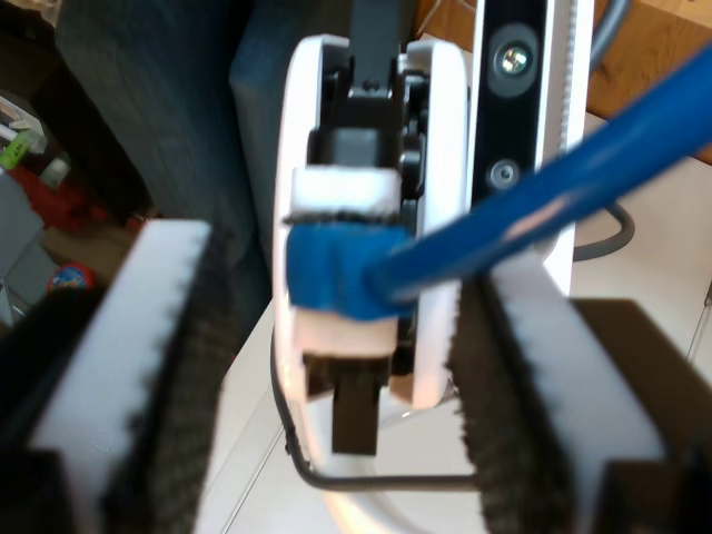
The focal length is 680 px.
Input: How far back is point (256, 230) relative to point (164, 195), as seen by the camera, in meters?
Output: approximately 0.35 metres
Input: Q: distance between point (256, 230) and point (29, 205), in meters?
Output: approximately 2.05 metres
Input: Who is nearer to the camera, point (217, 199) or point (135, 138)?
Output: point (135, 138)
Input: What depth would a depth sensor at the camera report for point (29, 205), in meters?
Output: approximately 3.12 metres
